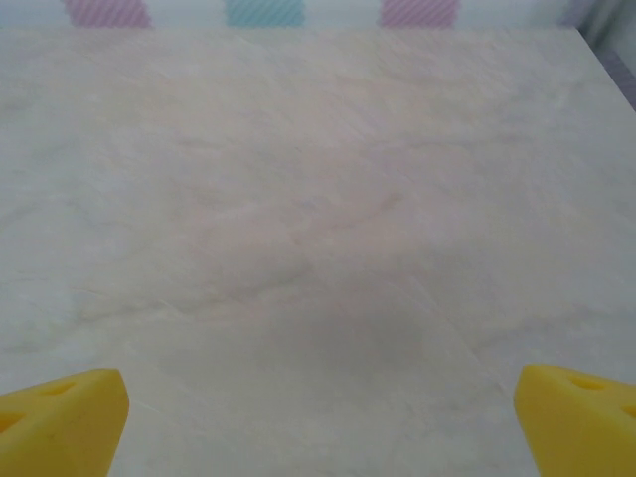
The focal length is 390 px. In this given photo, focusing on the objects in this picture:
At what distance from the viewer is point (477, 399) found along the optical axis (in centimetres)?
22.4

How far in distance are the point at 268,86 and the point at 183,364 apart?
0.267 metres

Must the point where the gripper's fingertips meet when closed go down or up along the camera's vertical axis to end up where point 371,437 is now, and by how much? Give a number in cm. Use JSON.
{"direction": "down", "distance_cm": 7.3}

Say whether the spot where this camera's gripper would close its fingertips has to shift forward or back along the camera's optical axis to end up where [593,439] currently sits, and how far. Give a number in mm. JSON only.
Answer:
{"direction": "back", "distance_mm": 24}

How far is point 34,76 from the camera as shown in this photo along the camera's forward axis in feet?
1.243

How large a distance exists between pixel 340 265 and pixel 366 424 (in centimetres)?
10.1

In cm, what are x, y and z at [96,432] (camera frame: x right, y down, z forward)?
(-4.6, 4.1, 8.2)

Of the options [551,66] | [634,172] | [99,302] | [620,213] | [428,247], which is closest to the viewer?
[99,302]

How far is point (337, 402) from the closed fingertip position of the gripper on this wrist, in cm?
14.2

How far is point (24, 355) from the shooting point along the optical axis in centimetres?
23.3

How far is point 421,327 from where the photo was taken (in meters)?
0.247

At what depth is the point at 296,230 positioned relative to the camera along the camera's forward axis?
28.6cm

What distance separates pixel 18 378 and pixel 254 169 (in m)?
0.207

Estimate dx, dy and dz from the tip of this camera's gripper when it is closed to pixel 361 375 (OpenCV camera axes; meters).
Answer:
(0.027, 0.045, 0.138)

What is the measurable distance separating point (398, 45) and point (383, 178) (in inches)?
7.68

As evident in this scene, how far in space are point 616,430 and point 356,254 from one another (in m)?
0.214

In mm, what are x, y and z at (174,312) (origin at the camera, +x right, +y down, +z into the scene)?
(-89, 47, 250)

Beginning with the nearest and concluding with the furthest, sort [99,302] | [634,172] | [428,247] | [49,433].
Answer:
[49,433] → [99,302] → [428,247] → [634,172]

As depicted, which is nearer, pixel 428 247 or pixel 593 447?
pixel 593 447

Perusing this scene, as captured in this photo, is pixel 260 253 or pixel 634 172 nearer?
pixel 260 253

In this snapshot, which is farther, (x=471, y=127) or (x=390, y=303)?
(x=471, y=127)

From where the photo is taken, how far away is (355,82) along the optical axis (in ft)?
1.252

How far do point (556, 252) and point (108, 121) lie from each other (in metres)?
0.382

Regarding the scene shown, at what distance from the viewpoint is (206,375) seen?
229 millimetres

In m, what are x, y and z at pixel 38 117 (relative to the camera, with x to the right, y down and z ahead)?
(-0.247, -0.110, 0.347)

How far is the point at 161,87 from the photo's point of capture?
0.372 meters

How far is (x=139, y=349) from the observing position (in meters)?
0.236
